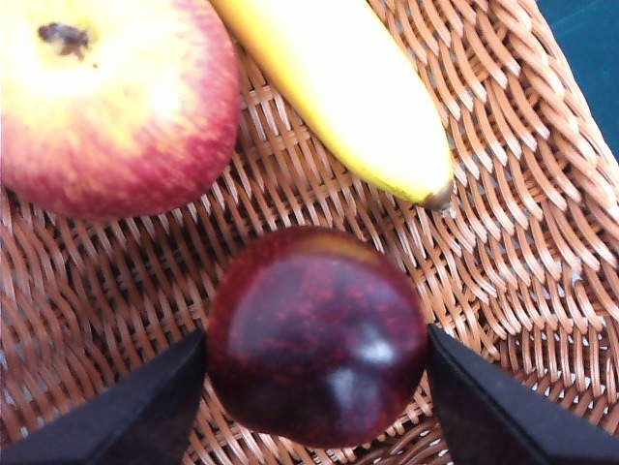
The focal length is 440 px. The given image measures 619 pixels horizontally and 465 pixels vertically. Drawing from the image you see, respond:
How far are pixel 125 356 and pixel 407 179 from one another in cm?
11.5

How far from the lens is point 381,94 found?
131mm

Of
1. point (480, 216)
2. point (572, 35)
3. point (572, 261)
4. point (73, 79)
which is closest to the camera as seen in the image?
point (73, 79)

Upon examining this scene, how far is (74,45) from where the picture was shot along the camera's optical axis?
0.312 ft

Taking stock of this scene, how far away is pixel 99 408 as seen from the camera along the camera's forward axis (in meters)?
0.08

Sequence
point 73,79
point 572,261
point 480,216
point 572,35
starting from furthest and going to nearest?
point 572,35 > point 480,216 > point 572,261 > point 73,79

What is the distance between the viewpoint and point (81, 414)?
0.262 feet

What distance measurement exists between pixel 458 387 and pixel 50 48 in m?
0.11

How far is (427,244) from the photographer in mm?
172

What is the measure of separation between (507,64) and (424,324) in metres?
0.08

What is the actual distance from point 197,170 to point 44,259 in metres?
0.07

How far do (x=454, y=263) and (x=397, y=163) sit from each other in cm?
5.8

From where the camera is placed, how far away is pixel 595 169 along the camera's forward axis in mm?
125

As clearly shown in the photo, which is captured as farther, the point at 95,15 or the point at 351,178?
the point at 351,178

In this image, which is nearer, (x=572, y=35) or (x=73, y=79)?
(x=73, y=79)

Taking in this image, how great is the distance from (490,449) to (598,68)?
18.5 centimetres

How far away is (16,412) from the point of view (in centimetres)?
11.9

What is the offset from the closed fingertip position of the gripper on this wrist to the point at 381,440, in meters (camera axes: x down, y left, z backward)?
(0.050, -0.024, -0.047)

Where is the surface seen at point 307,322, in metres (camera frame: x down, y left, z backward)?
(0.020, 0.002, -0.098)

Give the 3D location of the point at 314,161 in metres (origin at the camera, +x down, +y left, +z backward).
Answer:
(-0.027, 0.001, -0.168)

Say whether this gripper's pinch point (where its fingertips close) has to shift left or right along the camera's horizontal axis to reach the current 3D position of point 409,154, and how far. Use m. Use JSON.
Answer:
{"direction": "right", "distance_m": 0.027}

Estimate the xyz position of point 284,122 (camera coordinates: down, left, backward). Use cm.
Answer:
(-4.2, 1.2, -16.6)

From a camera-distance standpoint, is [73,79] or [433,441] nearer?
[73,79]

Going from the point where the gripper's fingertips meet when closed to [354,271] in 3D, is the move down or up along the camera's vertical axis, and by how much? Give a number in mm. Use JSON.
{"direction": "up", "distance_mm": 20}

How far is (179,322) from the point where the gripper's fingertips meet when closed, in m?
0.06

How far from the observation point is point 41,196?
106mm

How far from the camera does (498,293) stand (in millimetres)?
164
